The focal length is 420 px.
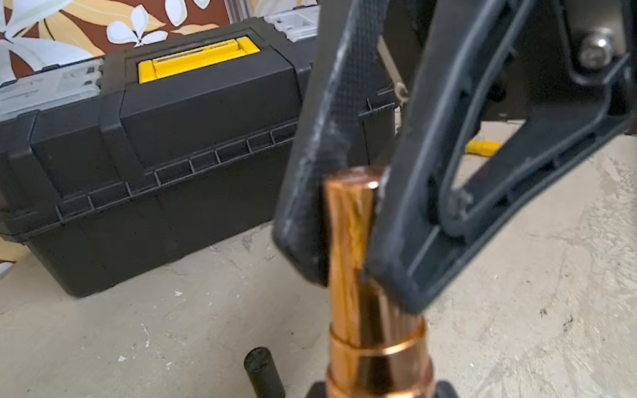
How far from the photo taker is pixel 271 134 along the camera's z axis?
456mm

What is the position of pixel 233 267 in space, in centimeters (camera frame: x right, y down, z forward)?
(-8.7, 6.7, 47.9)

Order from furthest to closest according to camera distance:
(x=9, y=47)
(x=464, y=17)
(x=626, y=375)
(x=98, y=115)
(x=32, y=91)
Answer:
(x=9, y=47) → (x=32, y=91) → (x=98, y=115) → (x=626, y=375) → (x=464, y=17)

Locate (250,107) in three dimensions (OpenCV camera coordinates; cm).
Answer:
(-6.6, -8.9, 44.3)

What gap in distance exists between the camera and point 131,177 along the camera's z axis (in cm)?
43.1

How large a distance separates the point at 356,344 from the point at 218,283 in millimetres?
409

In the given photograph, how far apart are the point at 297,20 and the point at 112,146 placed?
0.795ft

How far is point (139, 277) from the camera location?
1.639 feet

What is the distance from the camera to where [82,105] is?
1.366 ft

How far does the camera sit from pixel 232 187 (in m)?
0.476

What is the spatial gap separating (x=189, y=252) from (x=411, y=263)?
18.67 inches

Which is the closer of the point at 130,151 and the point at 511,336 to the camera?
the point at 511,336

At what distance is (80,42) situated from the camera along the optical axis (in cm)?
62.0

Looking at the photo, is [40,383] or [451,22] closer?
[451,22]

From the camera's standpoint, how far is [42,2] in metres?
0.575

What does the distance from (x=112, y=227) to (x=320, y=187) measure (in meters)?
0.426

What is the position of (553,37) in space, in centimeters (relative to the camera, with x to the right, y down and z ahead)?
(5.0, -3.2, 8.1)

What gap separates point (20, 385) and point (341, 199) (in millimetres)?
459

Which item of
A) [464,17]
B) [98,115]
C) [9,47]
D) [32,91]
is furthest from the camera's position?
[9,47]

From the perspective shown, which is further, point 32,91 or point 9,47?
point 9,47

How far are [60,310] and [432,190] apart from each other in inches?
20.33

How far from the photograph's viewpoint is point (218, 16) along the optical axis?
80.5cm

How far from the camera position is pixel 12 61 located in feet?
1.840
